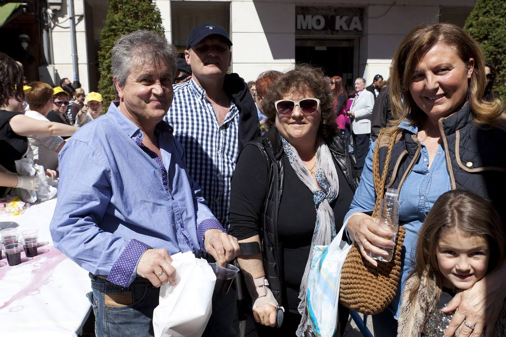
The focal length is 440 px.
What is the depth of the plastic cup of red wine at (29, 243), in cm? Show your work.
Opposite edges: (29, 229), (31, 257)
Physical size ≈ 17.4 cm
Size in pixels = √((31 − 29)² + (257 − 229)²) = 28 px
Distance = focal length × physical size / size in pixels = 440 × 17.4 / 28 = 273.4 cm
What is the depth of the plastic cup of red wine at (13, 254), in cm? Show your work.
Opposite edges: (12, 243), (12, 266)
Physical size ≈ 13.1 cm
Size in pixels = 266 − 243 = 23 px
Distance = focal length × physical size / size in pixels = 440 × 13.1 / 23 = 250.6 cm
